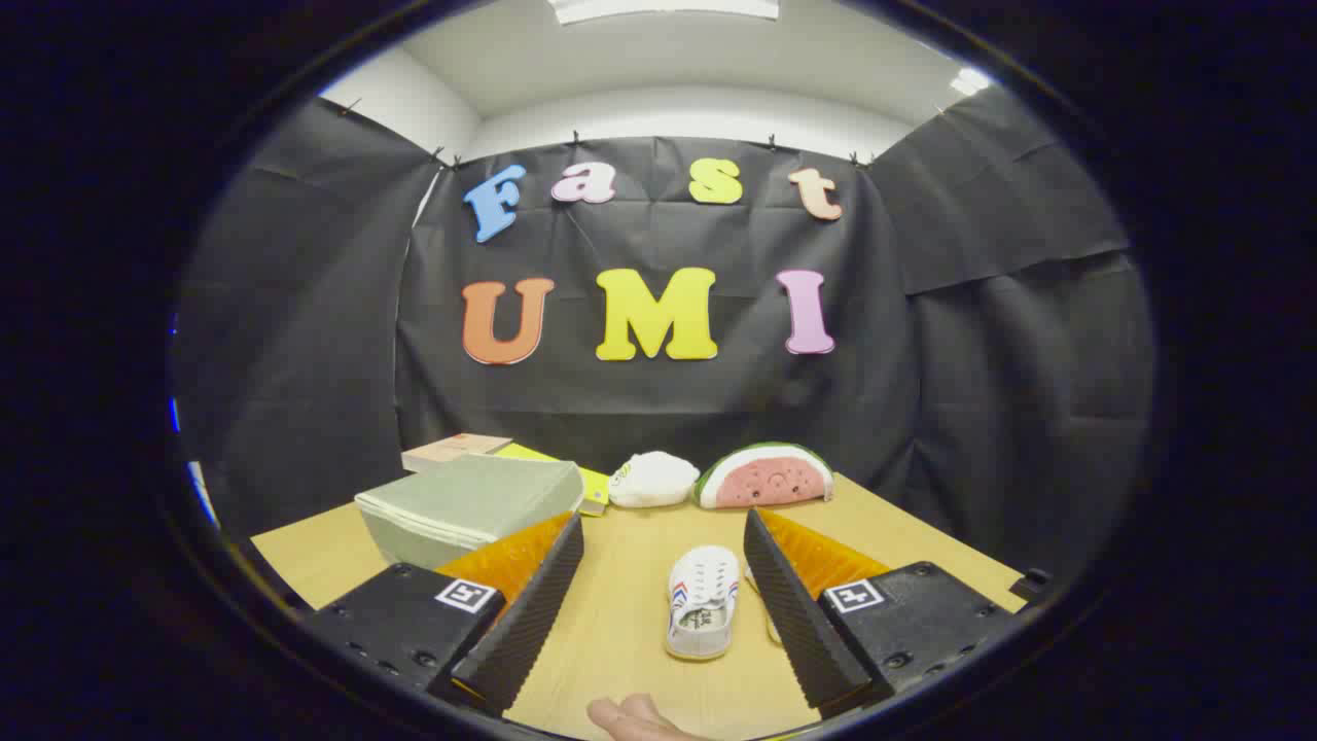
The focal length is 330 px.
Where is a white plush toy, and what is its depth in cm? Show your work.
Pixel: (651, 482)
Edge pixels: (610, 479), (697, 479)
Size in the image = 697 − 610 = 87 px
Physical size ≈ 17.7 cm
Distance = focal length × physical size ÷ size in the image = 330 × 17.7 ÷ 87 = 67.1 cm
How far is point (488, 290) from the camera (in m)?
0.910
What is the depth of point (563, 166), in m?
0.913
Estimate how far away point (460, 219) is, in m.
0.900
